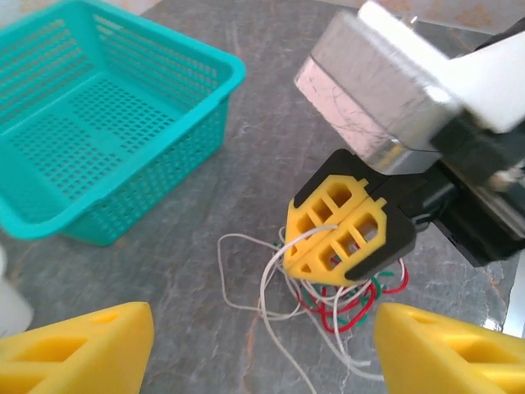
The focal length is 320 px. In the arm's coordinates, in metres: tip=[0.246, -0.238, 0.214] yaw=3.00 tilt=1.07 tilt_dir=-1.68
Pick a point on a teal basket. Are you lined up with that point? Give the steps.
Teal basket: at (148, 176)
Spot straight below the gripper: (280, 386)
Offset right in the image ≈ -0.120 m
Offset up in the image ≈ 0.173 m
Image right, in the arm's axes = (cos(yaw), sin(yaw)) = (cos(3.00), sin(3.00)) = (-0.990, 0.141)
Image up, in the arm's axes = (-sin(yaw), cos(yaw)) = (-0.141, -0.990)
Move = offset right * image right + offset up * image up = -0.120 * (-0.990, 0.141) + 0.173 * (-0.141, -0.990) = (0.094, -0.188) m
Target = tip + move = (0.246, -0.238) + (0.094, -0.188) = (0.340, -0.426) m
Distance to move = sqrt(0.094^2 + (-0.188)^2) = 0.210 m
Lined up (within 0.02 m)? 0.210 >= 0.02, so no
